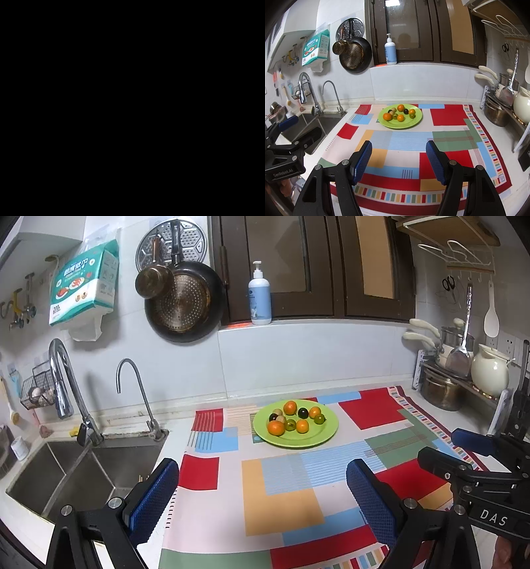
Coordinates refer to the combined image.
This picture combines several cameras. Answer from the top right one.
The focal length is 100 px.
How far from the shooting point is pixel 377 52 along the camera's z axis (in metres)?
0.530

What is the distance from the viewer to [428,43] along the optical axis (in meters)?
0.463

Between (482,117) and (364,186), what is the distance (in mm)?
651

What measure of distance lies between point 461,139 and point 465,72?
0.377 metres

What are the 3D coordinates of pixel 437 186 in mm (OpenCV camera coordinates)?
(105, 196, 213)

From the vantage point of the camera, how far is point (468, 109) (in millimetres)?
512

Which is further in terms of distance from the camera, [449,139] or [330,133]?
[330,133]

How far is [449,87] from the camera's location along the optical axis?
0.520 meters

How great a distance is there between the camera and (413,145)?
357mm

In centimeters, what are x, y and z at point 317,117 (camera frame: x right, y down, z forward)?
(-66.8, 2.1, 64.3)

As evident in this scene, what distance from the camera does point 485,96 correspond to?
1.483 feet

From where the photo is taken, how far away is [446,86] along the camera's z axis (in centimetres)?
51.9

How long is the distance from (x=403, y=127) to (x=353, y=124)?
0.261 meters

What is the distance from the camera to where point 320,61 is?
436 mm

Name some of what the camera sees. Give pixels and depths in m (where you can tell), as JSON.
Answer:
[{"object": "fruits", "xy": [400, 118], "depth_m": 0.466}, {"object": "patchwork cloth", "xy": [414, 141], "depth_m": 0.373}, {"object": "bench", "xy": [450, 99], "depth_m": 0.550}, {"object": "green plate", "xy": [414, 123], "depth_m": 0.440}, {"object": "pot rack", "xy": [500, 106]}]

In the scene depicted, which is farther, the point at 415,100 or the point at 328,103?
the point at 328,103

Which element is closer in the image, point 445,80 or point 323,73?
point 445,80

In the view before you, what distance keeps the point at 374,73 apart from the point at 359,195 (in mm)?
570
